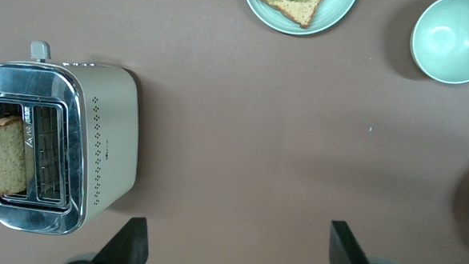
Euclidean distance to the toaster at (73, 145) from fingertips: 0.362 metres
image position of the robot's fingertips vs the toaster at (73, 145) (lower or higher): lower
